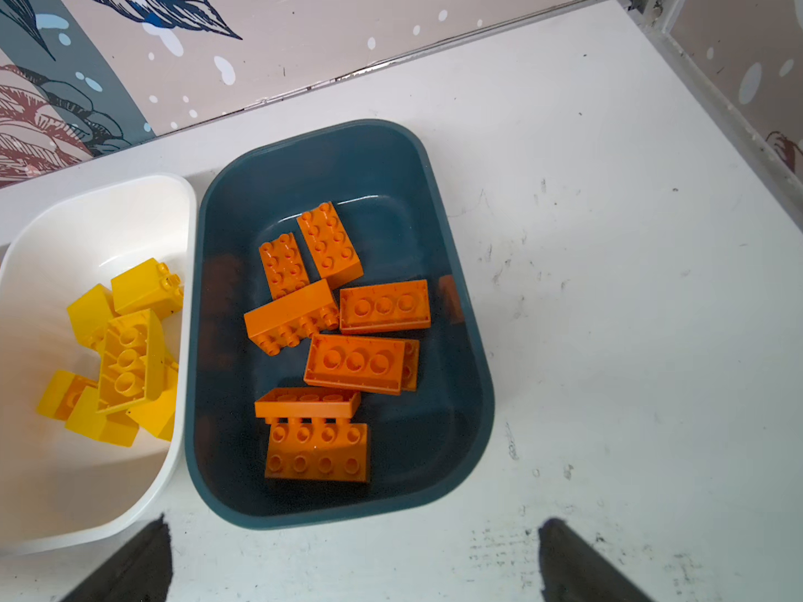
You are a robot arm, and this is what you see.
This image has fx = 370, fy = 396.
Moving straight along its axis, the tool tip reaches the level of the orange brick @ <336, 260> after 21.0 cm.
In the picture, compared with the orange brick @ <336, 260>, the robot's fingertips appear lower.
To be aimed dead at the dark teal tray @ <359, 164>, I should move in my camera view up.
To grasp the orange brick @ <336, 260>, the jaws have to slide left.
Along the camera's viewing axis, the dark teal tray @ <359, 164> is 29.4 cm out.
